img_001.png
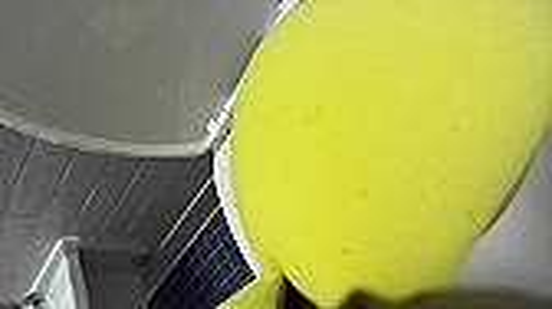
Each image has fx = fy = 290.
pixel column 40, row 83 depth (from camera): 0.311 meters.
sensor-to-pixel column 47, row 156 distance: 0.624 meters.
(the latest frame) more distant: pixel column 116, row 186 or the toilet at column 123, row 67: Pixel column 116, row 186.
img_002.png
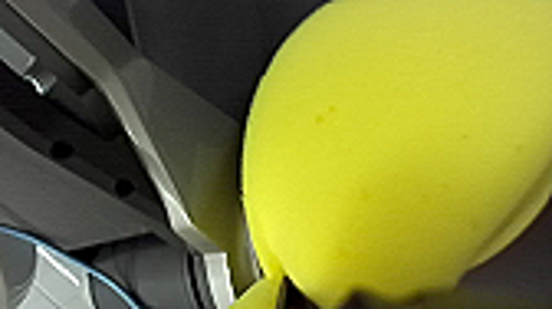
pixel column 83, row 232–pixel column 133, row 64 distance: 0.103 meters.
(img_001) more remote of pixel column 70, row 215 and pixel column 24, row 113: Pixel column 70, row 215.
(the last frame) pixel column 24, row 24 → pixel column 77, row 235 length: 0.118 meters.
